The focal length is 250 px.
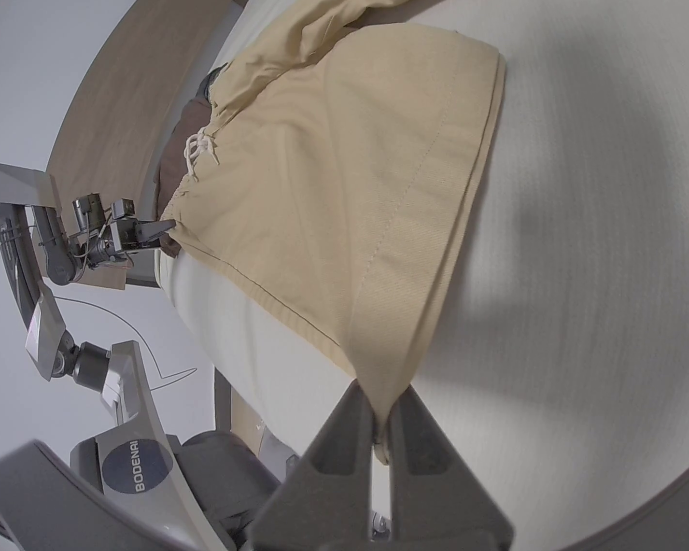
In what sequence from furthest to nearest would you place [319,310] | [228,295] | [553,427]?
[228,295], [319,310], [553,427]

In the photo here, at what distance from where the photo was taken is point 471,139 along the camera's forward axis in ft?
0.308

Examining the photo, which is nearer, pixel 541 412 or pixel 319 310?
pixel 541 412

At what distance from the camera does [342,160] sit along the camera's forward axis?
4.92 inches

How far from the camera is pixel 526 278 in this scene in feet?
0.283

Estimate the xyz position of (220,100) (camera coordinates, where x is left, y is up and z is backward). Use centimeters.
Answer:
(18.3, 23.7, -28.6)

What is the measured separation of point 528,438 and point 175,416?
1.418 m

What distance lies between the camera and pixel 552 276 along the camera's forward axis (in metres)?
0.079

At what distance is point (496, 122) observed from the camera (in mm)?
90

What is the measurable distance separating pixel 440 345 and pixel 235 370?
24.6 cm

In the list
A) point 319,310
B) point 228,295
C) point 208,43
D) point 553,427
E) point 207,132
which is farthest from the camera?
point 208,43

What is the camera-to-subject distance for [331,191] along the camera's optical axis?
6.01 inches

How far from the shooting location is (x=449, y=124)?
9.6 cm

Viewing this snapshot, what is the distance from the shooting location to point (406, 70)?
0.104 m

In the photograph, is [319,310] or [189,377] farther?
[189,377]

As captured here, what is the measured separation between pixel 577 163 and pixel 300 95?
8.87 inches

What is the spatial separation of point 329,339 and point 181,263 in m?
0.482

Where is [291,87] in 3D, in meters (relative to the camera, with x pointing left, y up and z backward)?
(0.059, 0.186, -0.210)

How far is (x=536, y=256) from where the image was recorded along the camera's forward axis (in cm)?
8.3

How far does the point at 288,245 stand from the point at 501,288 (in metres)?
0.144

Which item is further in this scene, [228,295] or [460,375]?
[228,295]

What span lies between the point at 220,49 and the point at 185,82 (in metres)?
0.247

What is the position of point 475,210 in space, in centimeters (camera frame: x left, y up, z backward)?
(-6.0, 2.9, -10.2)
